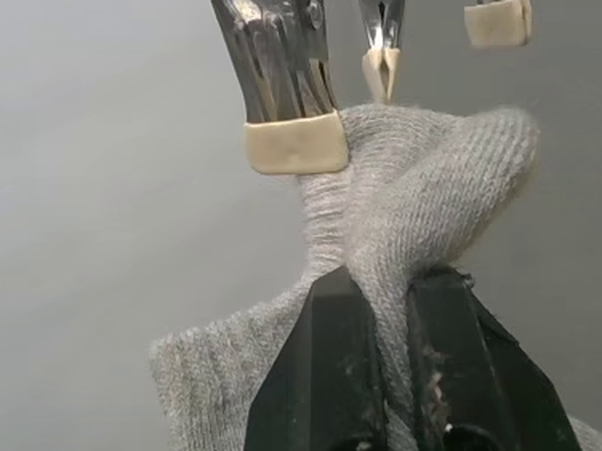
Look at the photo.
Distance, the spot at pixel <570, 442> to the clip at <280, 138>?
~7.1 centimetres

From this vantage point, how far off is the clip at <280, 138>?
~11.6 centimetres

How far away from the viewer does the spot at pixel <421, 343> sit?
~7.5 centimetres

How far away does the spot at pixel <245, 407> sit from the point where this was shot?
~9.7 centimetres

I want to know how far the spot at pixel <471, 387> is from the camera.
~6.7 centimetres

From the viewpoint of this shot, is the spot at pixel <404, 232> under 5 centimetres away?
No

